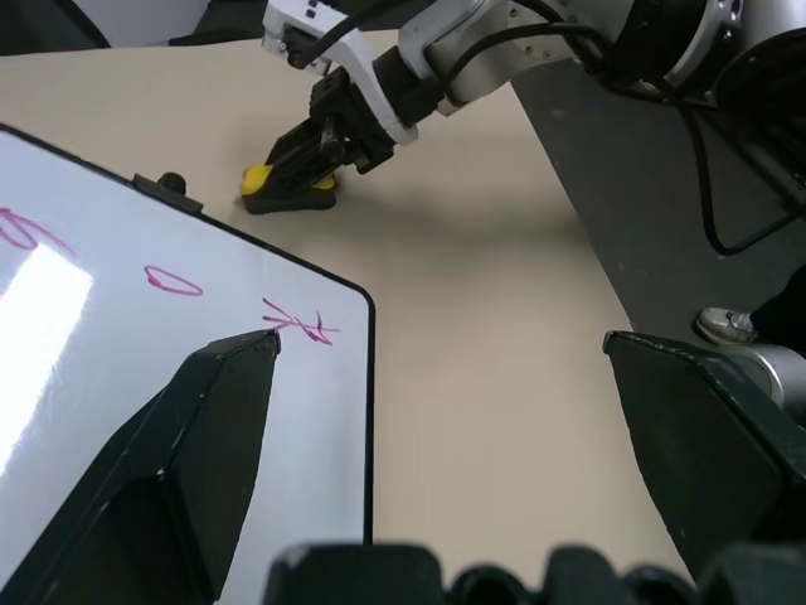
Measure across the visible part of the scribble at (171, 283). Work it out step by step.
Physical size: about 2.2 cm
Endpoints: (145, 272), (200, 296)
Apparent size = sqrt((200 - 145)^2 + (296 - 272)^2) = 60 px
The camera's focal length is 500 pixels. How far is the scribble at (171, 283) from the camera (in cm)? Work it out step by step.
Distance from the camera = focal length * physical size / apparent size = 500 * 2.2 / 60 = 18.3 cm
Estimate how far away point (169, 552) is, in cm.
6.3
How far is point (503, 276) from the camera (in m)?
0.31
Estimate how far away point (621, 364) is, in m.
0.10
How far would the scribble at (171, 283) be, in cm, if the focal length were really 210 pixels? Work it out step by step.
Distance from the camera = focal length * physical size / apparent size = 210 * 2.2 / 60 = 7.7 cm
